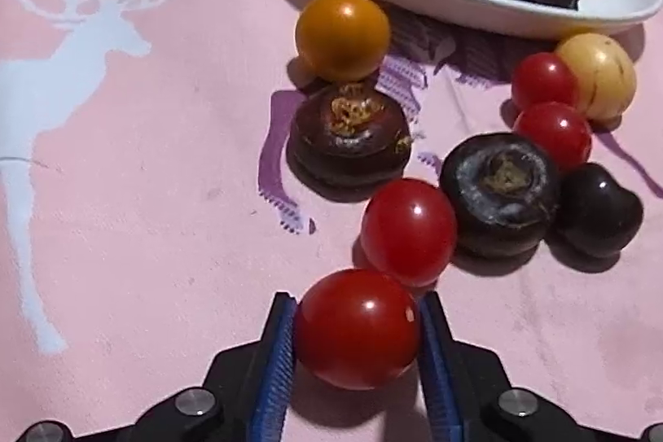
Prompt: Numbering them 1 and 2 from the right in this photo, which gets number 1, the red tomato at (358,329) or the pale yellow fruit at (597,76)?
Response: The pale yellow fruit.

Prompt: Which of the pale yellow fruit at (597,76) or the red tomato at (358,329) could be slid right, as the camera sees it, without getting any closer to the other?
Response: The pale yellow fruit.

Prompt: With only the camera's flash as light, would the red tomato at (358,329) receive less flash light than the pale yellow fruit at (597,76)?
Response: No.

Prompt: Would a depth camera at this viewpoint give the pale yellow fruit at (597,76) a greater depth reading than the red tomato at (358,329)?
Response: Yes.

